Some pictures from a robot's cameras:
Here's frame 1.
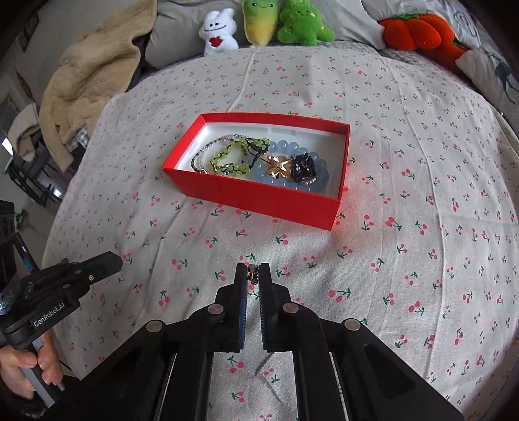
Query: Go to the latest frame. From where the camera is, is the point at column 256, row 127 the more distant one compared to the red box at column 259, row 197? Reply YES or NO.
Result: YES
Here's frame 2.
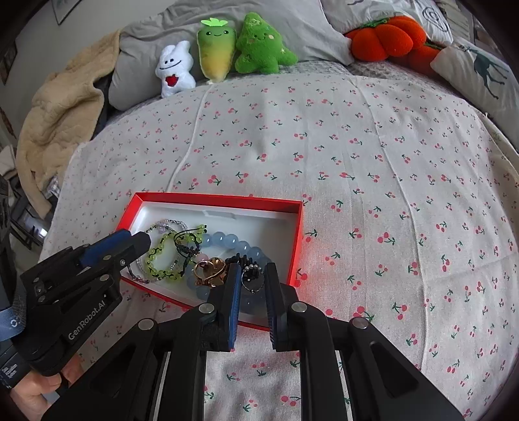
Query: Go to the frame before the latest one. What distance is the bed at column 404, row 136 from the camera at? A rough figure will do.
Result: About 20 cm
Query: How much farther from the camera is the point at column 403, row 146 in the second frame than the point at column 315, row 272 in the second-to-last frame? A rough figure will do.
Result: 5 cm
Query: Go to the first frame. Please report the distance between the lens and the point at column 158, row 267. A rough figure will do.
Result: About 20 cm
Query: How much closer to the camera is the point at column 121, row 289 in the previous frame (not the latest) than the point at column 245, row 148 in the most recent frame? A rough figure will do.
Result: 7 cm
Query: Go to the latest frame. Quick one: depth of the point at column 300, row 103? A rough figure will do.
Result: About 28 cm
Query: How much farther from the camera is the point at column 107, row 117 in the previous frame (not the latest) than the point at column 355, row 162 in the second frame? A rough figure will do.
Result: 28 cm
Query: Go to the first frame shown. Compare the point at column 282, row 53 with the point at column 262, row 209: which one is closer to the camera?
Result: The point at column 262, row 209
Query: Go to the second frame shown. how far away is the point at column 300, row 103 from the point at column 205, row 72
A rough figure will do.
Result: About 34 cm
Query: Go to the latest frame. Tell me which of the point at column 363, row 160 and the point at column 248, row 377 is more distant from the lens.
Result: The point at column 363, row 160
